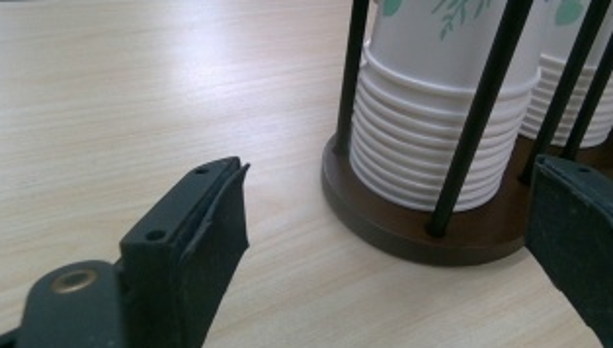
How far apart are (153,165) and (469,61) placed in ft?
0.51

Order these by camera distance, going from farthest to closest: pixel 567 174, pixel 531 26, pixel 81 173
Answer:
1. pixel 81 173
2. pixel 531 26
3. pixel 567 174

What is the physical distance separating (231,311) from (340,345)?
1.54 inches

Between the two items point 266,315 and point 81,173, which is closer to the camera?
point 266,315

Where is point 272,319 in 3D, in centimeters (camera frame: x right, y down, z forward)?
(-1.1, 5.0, 14.8)

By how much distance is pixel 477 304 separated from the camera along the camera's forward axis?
154mm

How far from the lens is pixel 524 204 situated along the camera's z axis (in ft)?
0.60

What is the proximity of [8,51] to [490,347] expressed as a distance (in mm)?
352

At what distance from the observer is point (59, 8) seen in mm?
393

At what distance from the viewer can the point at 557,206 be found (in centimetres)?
8.1

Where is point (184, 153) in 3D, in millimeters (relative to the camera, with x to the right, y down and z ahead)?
(-62, -11, 224)

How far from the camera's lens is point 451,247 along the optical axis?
0.16 meters

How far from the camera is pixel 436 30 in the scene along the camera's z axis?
0.14m

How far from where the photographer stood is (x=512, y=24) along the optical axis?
0.360ft

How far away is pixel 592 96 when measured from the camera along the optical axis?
18.9 centimetres

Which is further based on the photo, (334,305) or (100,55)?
(100,55)

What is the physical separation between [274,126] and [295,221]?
0.08m

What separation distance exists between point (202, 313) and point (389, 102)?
0.10 meters

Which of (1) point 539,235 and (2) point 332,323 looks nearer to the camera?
(1) point 539,235

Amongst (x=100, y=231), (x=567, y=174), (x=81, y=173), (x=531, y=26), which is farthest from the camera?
(x=81, y=173)

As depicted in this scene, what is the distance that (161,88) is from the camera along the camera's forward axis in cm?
27.8

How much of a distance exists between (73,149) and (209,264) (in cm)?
17.4

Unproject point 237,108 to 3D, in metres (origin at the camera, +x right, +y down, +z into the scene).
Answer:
(-0.042, -0.040, 0.263)
